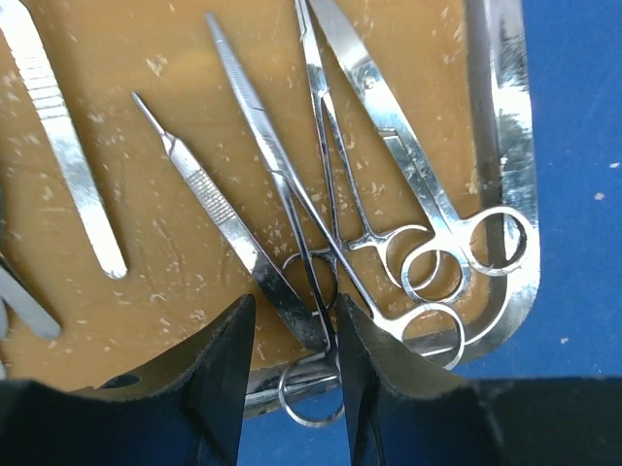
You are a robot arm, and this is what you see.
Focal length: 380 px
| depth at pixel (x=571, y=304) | 16.6 centimeters |
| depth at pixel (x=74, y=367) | 15.4 centimeters |
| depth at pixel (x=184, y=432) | 6.3 centimeters |
